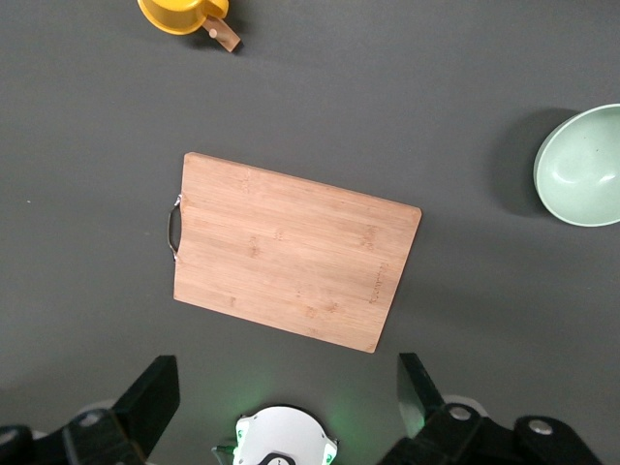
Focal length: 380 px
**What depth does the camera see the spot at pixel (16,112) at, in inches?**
21.3 inches.

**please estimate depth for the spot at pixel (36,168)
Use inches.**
22.3 inches.

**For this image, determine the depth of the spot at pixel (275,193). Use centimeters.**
51.7 centimeters.

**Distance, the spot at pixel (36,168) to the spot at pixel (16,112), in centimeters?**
8.0 centimeters.

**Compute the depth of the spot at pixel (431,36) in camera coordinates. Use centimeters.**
43.6 centimeters.

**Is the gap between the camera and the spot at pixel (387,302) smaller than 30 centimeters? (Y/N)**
N.

